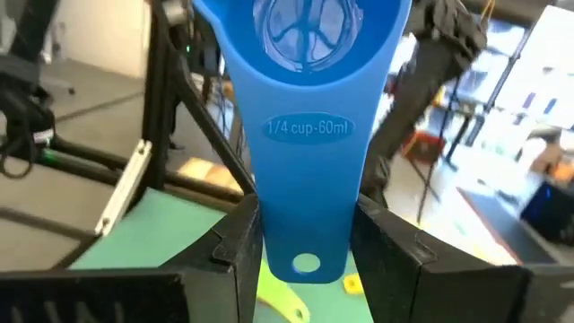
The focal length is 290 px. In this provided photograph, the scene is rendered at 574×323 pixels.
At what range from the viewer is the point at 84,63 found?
4137 mm

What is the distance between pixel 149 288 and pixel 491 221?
139.91 inches

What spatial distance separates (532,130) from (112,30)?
20.138 ft

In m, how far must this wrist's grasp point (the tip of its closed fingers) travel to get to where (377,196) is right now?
0.401

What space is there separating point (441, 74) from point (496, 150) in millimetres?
4912

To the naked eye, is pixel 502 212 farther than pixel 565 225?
Yes

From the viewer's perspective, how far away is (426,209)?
8.981 ft

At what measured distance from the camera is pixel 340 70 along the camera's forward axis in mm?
70

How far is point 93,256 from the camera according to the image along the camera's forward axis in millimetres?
392

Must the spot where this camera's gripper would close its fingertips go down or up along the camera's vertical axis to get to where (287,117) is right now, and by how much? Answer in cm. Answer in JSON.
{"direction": "up", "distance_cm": 2.9}

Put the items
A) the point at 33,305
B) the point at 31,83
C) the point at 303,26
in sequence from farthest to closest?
1. the point at 31,83
2. the point at 303,26
3. the point at 33,305

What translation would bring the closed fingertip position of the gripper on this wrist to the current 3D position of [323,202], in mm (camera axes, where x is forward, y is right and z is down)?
(-16, 1, -5)

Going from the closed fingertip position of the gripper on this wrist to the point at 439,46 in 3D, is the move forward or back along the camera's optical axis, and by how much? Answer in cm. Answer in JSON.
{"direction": "forward", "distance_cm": 31.1}

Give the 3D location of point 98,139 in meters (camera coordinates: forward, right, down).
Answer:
(2.588, -1.676, -0.182)

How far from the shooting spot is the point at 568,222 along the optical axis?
2.617 meters

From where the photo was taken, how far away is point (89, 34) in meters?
3.957

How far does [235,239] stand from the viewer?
7.0 cm

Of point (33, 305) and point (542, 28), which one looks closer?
point (33, 305)

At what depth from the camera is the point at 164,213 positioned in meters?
0.508

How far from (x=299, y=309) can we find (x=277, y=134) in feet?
1.036

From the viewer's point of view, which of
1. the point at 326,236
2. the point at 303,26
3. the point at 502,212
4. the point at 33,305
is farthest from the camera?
the point at 502,212

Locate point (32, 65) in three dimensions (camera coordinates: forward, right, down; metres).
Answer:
(0.507, -0.445, -0.167)

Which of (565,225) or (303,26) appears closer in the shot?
(303,26)

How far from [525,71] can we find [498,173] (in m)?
1.453

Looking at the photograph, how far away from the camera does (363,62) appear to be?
67 millimetres

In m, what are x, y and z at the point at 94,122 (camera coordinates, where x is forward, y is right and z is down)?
(2.896, -1.912, -0.374)

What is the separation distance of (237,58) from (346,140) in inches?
1.38
